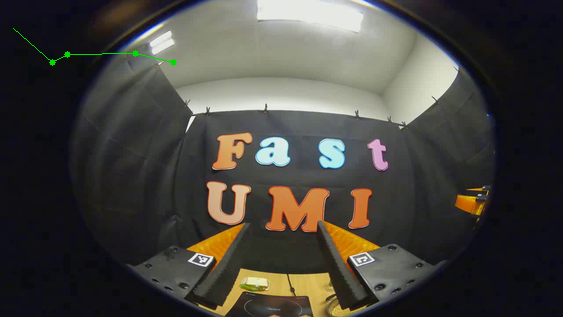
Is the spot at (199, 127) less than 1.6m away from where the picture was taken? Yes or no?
yes
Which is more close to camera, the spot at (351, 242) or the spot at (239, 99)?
the spot at (351, 242)
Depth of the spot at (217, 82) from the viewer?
2.10m
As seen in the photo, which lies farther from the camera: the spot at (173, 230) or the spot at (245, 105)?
the spot at (245, 105)
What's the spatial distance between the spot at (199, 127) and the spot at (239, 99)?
1.32m
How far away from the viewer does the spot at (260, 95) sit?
2.09m
